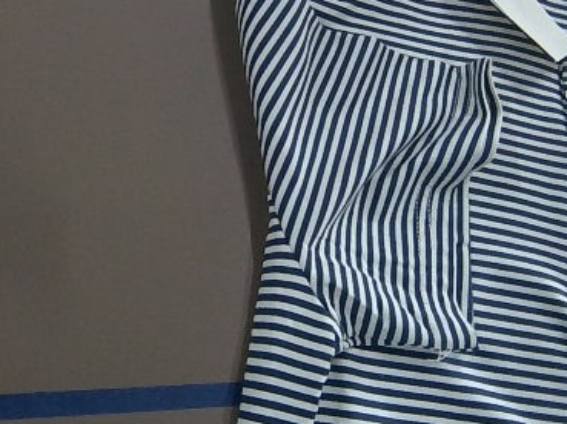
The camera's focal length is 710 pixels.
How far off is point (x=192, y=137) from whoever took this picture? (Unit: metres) Its depth is about 0.341 metres.
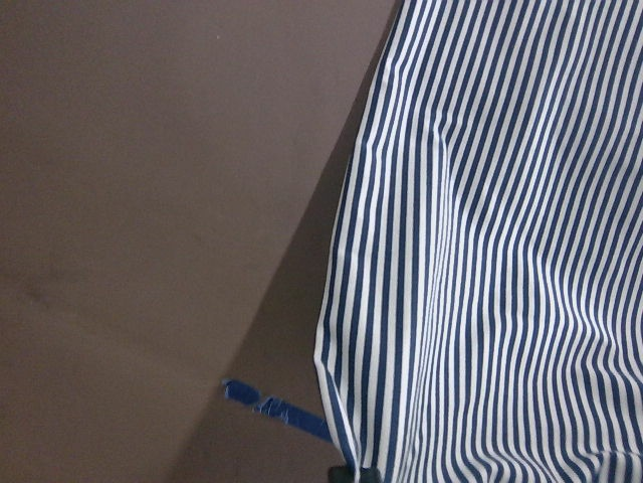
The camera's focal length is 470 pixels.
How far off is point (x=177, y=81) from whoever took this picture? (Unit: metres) Its depth is about 0.246 metres.
